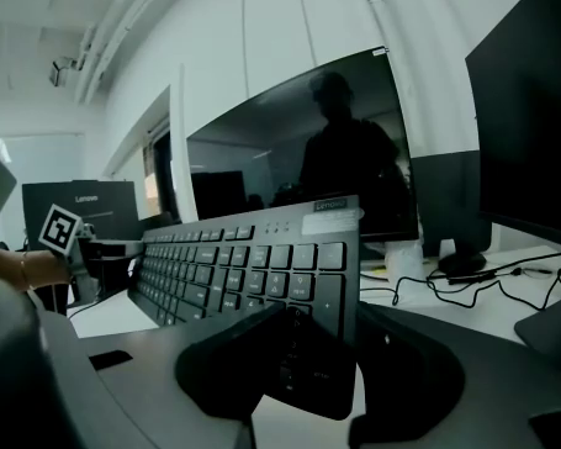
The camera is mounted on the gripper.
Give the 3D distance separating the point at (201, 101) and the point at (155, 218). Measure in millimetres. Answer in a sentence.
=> They're about 670 millimeters apart.
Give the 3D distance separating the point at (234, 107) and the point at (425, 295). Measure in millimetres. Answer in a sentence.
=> They're about 601 millimeters apart.
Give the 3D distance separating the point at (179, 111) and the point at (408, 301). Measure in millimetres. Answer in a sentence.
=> They're about 1271 millimeters apart.
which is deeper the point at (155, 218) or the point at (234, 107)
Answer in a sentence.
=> The point at (155, 218) is more distant.
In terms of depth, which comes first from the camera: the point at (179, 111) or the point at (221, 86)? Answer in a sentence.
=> The point at (221, 86) is closer.
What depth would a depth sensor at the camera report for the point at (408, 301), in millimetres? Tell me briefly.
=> 265 millimeters or so.
